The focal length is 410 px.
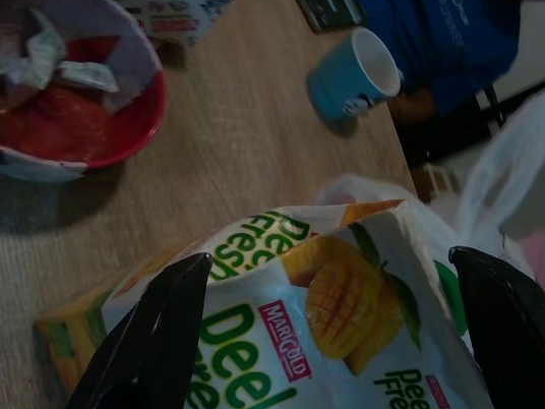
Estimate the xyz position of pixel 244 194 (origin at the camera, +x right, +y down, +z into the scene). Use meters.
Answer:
(-0.024, -0.010, 0.381)

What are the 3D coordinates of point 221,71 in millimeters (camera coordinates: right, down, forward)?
(-50, -133, 406)

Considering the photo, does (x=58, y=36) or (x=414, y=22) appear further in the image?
(x=414, y=22)

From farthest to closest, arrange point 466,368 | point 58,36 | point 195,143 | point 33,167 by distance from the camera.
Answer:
1. point 195,143
2. point 58,36
3. point 33,167
4. point 466,368

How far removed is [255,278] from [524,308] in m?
0.073

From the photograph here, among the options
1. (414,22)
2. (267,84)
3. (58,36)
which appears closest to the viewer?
(58,36)

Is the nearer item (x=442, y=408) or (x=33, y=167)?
(x=442, y=408)

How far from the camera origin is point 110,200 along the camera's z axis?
29.9cm

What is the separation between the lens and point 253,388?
12.9 cm

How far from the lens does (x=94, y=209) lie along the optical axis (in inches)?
11.40

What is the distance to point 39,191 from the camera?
271mm

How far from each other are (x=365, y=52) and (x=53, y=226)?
387 millimetres

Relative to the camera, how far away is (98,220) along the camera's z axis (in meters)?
0.290

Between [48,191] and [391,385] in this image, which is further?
[48,191]

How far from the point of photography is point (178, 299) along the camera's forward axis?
0.286 ft

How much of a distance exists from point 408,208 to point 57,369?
226mm

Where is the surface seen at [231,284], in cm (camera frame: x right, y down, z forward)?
(-1.2, 2.4, 12.7)

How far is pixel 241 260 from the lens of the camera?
13.4cm

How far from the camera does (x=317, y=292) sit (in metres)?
0.122

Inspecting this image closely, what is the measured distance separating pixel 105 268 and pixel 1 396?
8.7 cm

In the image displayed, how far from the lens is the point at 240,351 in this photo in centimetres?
12.8

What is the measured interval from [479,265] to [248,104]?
35.4 centimetres

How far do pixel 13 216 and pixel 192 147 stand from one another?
0.146 metres
